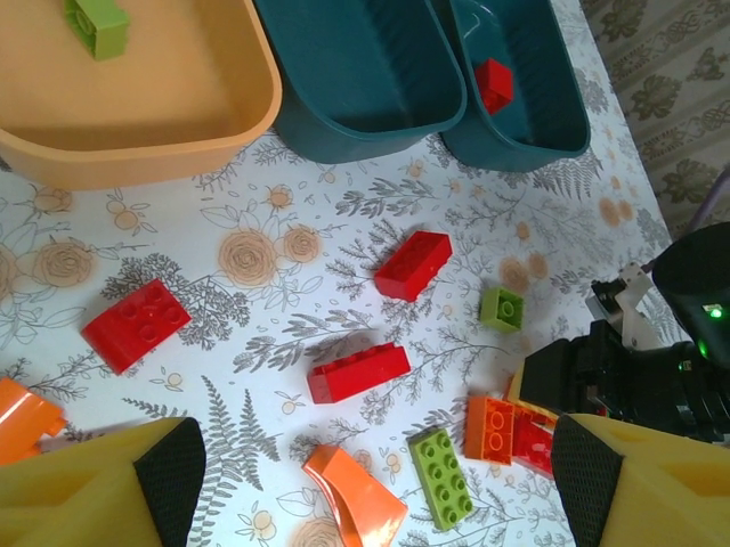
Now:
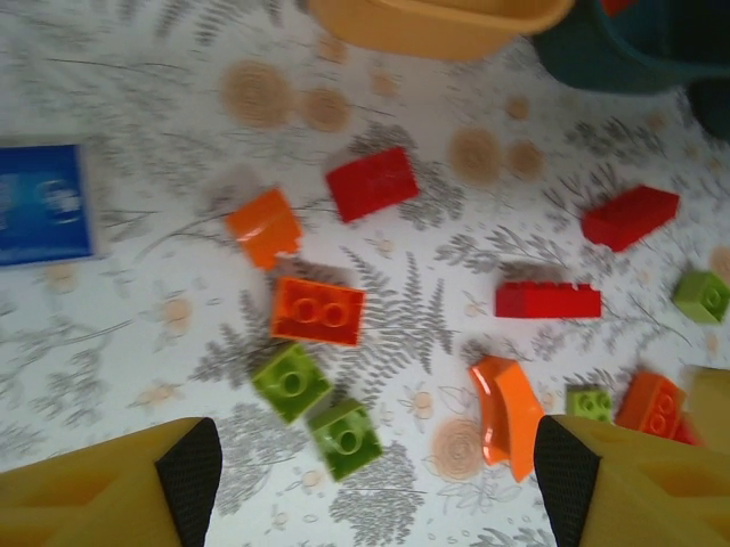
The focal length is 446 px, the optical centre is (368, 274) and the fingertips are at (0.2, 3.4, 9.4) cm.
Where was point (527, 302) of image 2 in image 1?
[334, 384]
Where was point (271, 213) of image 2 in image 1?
[8, 404]
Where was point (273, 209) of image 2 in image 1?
[8, 399]
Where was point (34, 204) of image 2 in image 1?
out of view
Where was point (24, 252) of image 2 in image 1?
out of view
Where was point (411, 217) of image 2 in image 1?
[195, 339]
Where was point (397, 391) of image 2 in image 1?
[231, 523]
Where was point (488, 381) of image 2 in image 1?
[321, 474]
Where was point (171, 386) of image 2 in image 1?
out of view
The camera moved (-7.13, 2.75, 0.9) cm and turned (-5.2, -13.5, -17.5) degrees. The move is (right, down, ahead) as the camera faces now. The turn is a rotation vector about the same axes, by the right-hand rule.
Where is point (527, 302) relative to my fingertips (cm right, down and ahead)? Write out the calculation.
Match in image 1: (334, 384)
Lens distortion: small
With the camera's turn undone = (334, 384) rotated by (5.2, 13.5, 17.5) degrees = (413, 343)
Disparity in x = 413 - 527 = -114 px
Pixels from centre = 413 - 368 = 45 px
Depth = (focal length * move right - pixels from centre * move ahead) / disparity = (446 * (-7.13) - 45 * 0.9) / (-114) = (-3179.98 - 40.5) / (-114) = -3220.48 / (-114) = 28.2 cm
Right of the camera = (x - centre x) * depth / focal length = (527 - 368) * 28.2 / 446 = 10.1 cm
Down from the camera = (y - centre y) * depth / focal length = (302 - 274) * 28.2 / 446 = 1.8 cm
Offset = (right, down, depth) - fingertips = (10.1, 1.8, 28.2) - (0.2, 3.4, 9.4) = (9.9, -1.6, 18.8) cm
Is that point where the fingertips would close? no
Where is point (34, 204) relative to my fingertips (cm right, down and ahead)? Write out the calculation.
Match in image 1: out of view, so can't triangulate
Depth by eye ≈ 19.2 cm
Right of the camera ≈ -14.6 cm
Down from the camera ≈ -3.0 cm
Offset = (right, down, depth) - fingertips = (-14.6, -3.0, 19.2) - (0.2, 3.4, 9.4) = (-14.8, -6.4, 9.8) cm
Is that point where the fingertips would close? no
